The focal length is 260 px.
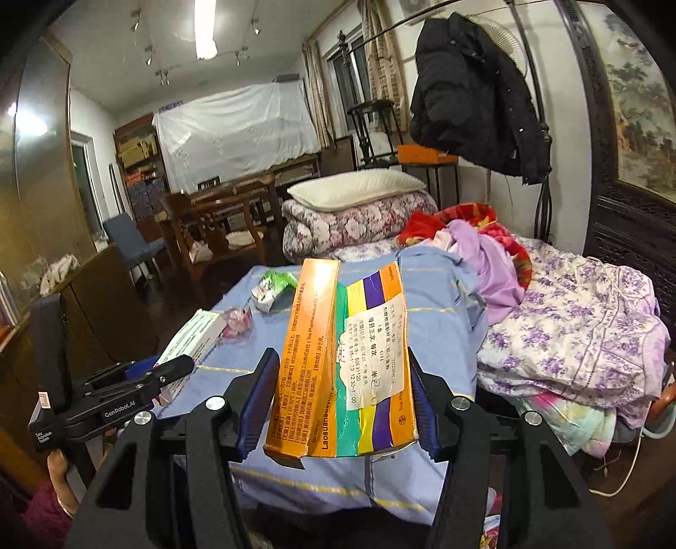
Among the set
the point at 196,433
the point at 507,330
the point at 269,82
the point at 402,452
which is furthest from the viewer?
the point at 269,82

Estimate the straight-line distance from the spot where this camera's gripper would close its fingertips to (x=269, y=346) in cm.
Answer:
28.8

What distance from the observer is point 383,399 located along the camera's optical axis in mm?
95

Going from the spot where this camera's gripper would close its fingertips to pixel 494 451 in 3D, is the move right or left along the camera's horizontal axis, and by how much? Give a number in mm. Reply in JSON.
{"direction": "right", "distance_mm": 47}

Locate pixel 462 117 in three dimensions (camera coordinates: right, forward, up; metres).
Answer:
(0.389, 0.626, 0.539)

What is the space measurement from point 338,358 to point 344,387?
1.5cm

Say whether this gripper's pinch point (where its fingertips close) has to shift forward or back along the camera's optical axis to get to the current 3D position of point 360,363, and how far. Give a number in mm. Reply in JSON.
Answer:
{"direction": "back", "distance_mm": 20}

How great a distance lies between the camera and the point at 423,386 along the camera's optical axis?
87 millimetres

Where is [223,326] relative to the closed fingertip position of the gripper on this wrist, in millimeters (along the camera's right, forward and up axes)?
(-121, 120, -4)

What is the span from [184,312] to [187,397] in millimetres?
1597

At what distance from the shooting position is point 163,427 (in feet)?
0.204

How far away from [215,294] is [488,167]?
1605mm

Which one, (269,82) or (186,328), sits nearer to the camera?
(186,328)

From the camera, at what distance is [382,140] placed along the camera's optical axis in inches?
75.13

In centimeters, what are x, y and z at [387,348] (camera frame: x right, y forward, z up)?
(2.1, 10.9, -2.6)

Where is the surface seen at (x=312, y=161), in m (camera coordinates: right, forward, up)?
(-0.355, 3.154, 1.674)

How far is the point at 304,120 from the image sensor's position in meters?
2.881

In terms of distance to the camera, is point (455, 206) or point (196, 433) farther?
point (455, 206)

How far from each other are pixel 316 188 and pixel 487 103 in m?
0.905

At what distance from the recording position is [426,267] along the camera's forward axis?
514mm

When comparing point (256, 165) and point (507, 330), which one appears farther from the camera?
point (256, 165)

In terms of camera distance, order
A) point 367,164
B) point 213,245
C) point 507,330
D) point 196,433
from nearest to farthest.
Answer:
point 196,433, point 507,330, point 213,245, point 367,164

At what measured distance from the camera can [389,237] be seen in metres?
1.265

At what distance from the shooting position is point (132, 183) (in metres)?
2.304

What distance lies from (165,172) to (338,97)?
224.6 cm

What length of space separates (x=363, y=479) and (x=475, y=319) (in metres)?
0.447

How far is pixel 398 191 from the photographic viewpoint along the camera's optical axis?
1300mm
